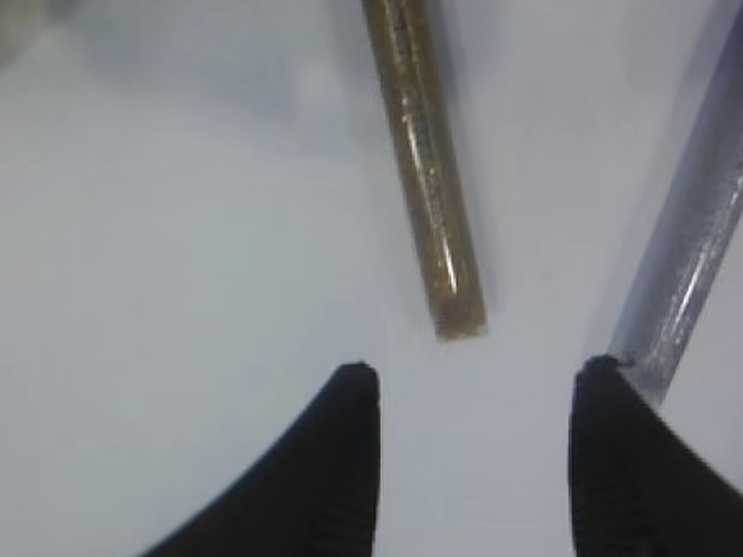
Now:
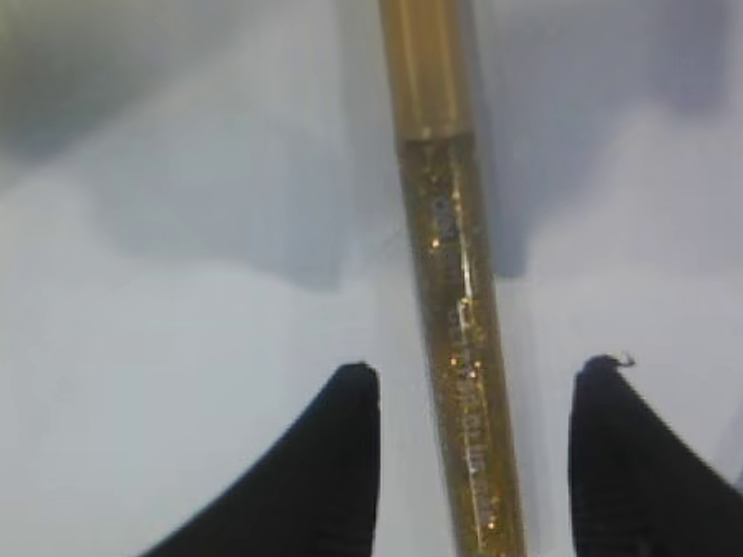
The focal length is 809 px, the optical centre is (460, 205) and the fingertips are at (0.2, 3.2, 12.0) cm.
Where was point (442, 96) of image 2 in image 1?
out of view
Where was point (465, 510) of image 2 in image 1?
[430, 260]
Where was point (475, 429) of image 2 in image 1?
[432, 187]
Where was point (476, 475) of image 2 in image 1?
[437, 227]
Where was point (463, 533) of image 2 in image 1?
[431, 281]
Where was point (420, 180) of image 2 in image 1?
out of view
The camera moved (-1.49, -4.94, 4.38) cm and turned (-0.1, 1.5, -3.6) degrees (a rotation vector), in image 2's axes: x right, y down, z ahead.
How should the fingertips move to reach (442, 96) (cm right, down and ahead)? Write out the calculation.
Same point in image 1: out of view, so can't triangulate
Depth by eye ~ 14.2 cm
Right of the camera = (x - centre x) * depth / focal length = (442 - 460) * 14.2 / 809 = -0.3 cm
Down from the camera = (y - centre y) * depth / focal length = (96 - 205) * 14.2 / 809 = -1.9 cm
From the fingertips = (right, down, depth) - fingertips = (-0.3, -1.9, 14.2) - (0.2, 3.2, 12.0) = (-0.5, -5.1, 2.2) cm
Between the fingers? no
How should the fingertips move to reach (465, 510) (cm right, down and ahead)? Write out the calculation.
Same point in image 1: (430, 260)
Lens distortion: small
Corrected for the turn = (430, 260) rotated by (0.1, -1.5, 3.6) degrees = (405, 256)
Shift in y = 256 - 510 = -254 px
Pixels from centre = 256 - 205 = 51 px
Depth = (focal length * move down - pixels from centre * move ahead) / shift = (809 * (-4.94) - 51 * 4.38) / (-254) = (-3996.46 - 223.38) / (-254) = -4219.84 / (-254) = 16.6 cm
Right of the camera = (x - centre x) * depth / focal length = (465 - 460) * 16.6 / 809 = 0.1 cm
Down from the camera = (y - centre y) * depth / focal length = (510 - 205) * 16.6 / 809 = 6.3 cm
From the fingertips = (right, down, depth) - fingertips = (0.1, 6.3, 16.6) - (0.2, 3.2, 12.0) = (-0.1, 3.1, 4.6) cm
Between the fingers? no
